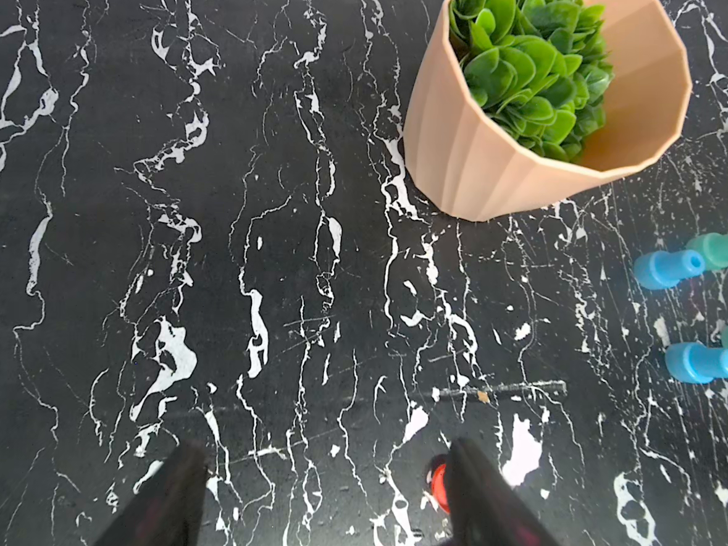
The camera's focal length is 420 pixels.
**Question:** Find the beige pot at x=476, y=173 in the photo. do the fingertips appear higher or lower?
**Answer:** lower

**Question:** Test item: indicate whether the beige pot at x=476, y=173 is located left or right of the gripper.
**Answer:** right

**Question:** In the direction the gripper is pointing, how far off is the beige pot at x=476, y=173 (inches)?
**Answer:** 5.9 in

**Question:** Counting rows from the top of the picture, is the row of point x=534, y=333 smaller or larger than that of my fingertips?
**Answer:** smaller

